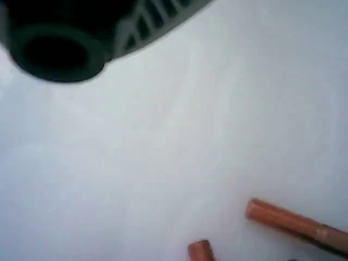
Question: Distance of the spot at (173, 38) from the lens (centimeters)?
Answer: 20.4

